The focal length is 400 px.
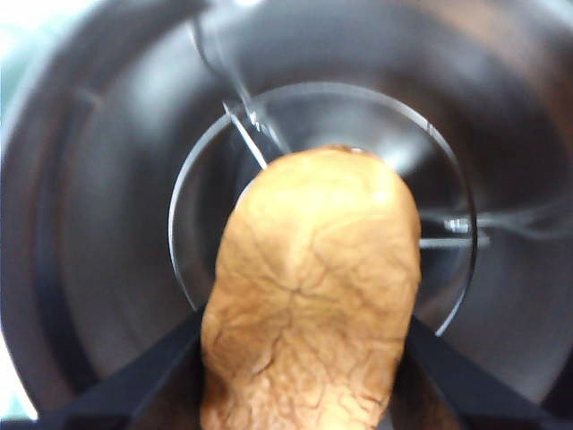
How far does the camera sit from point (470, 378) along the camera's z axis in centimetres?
7.7

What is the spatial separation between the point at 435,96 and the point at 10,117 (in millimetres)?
127

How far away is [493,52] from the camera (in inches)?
4.97

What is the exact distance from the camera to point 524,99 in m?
0.128

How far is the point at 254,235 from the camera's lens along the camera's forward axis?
3.04 inches

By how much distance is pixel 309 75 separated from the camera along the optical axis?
0.134m

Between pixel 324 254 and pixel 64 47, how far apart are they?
103 millimetres

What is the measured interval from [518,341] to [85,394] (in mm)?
126

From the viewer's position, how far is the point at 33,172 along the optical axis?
0.117 m

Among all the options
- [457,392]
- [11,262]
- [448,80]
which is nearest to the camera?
[457,392]

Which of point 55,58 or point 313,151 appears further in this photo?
point 55,58

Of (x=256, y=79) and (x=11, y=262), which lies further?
(x=256, y=79)

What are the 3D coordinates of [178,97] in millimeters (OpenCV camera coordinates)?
(-34, -35, 120)

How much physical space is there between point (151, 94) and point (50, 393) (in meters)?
0.094

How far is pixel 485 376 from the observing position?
7.9 centimetres

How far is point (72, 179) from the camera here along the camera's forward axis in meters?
0.128

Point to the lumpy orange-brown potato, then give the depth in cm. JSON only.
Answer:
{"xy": [313, 295], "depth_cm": 7.6}

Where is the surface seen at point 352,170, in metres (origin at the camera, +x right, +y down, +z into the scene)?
(0.012, -0.009, 0.081)
